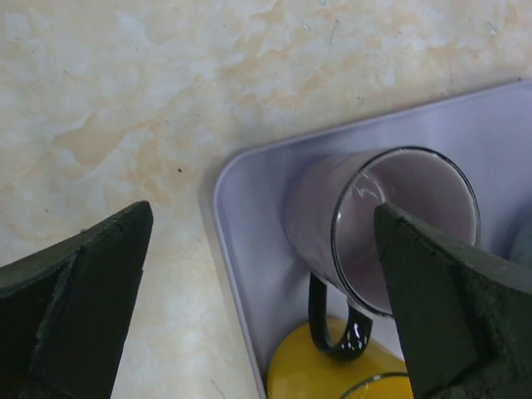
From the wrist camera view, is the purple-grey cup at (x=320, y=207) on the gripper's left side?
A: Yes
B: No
B

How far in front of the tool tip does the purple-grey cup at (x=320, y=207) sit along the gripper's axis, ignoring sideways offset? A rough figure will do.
0.03 m

